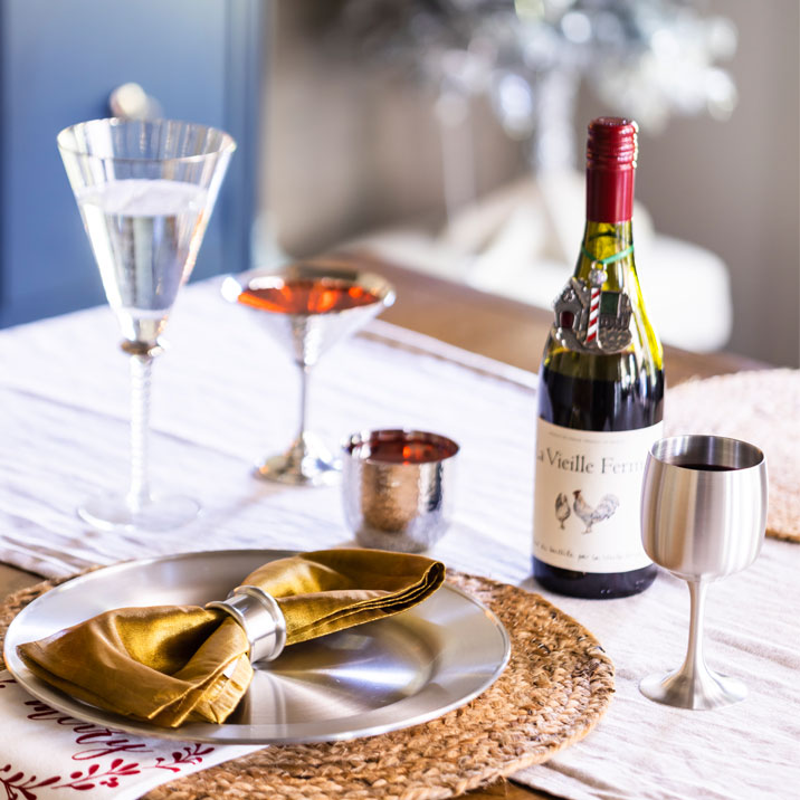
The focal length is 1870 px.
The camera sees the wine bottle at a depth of 1.16 meters.
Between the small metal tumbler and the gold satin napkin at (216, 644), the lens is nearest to the gold satin napkin.
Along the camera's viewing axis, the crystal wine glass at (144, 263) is 1.24 meters out.
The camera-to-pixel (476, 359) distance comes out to 1.61 meters.
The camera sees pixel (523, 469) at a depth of 1.39 meters.
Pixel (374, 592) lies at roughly 1.07 meters from the camera.
